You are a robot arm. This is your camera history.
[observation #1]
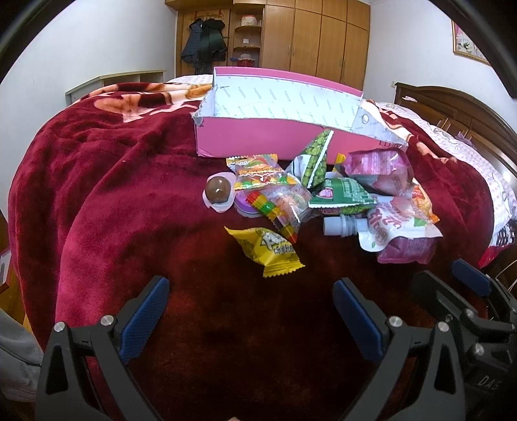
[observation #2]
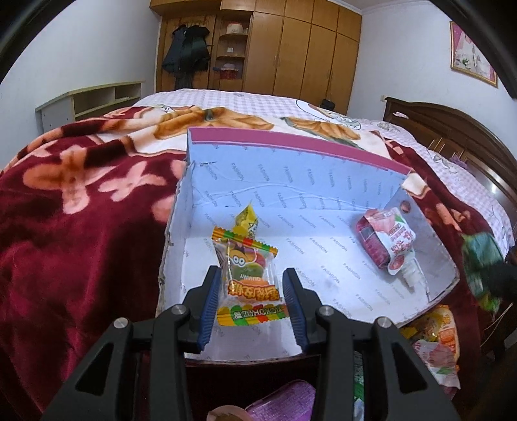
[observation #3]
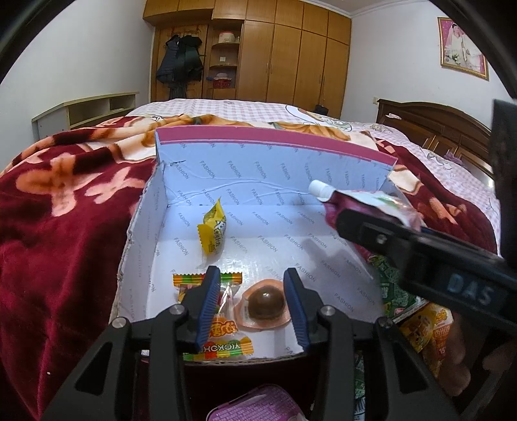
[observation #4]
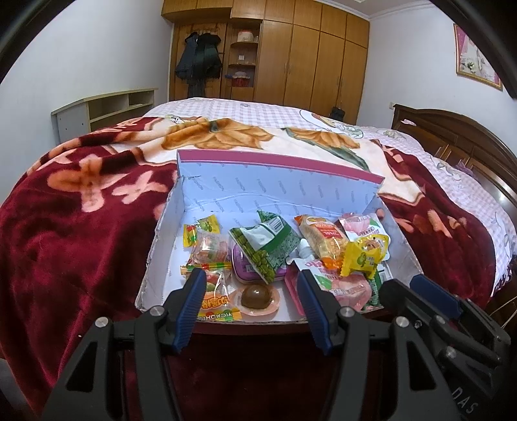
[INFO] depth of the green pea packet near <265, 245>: 17.1 cm
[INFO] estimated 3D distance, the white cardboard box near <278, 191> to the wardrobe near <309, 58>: 286.6 cm
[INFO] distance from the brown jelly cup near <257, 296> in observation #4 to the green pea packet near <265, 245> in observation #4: 4.7 cm
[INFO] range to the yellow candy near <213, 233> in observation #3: 15.4 cm
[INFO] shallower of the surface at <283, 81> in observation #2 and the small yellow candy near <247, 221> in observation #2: the small yellow candy near <247, 221> in observation #2
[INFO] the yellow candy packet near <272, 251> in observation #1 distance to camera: 10.8 cm
